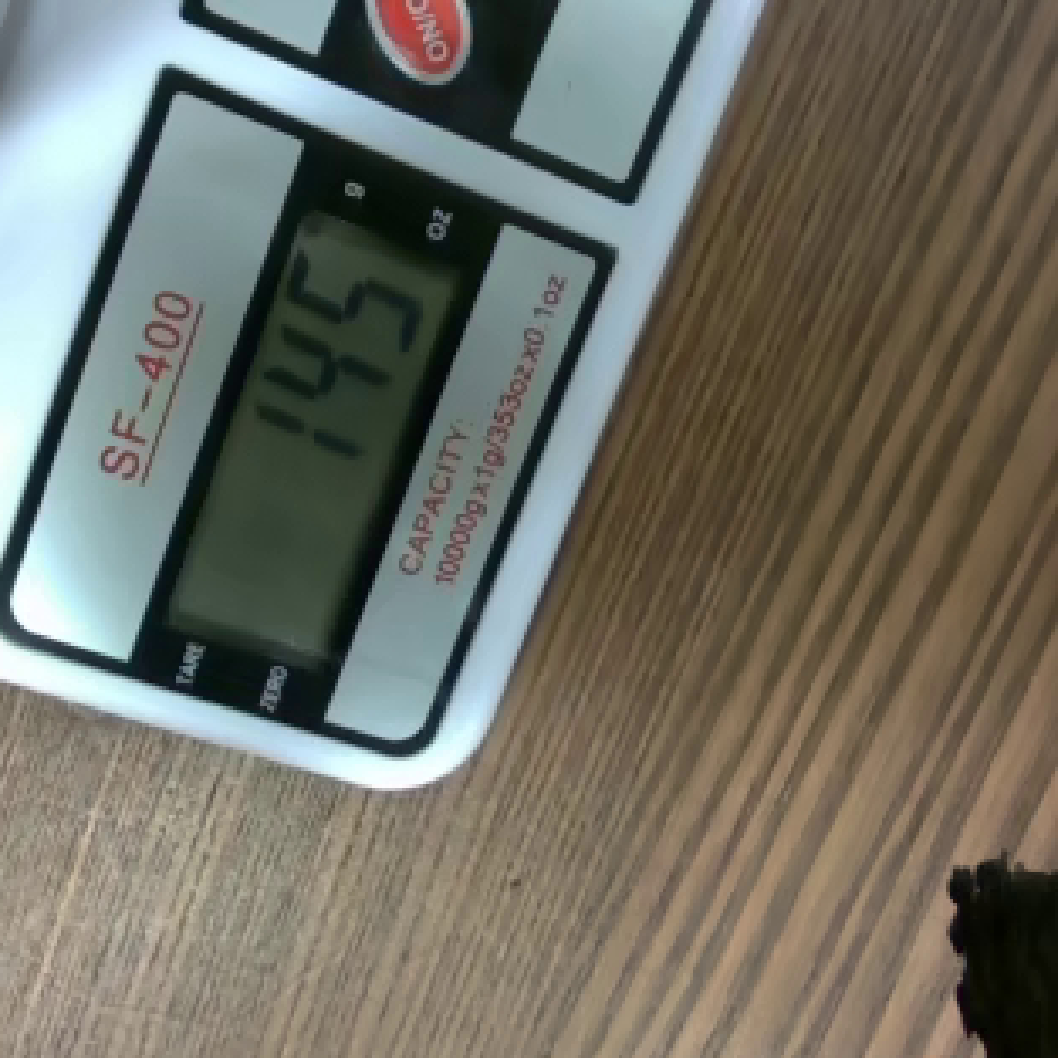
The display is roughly 2 centimetres across.
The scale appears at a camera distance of 13 centimetres.
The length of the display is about 5 centimetres.
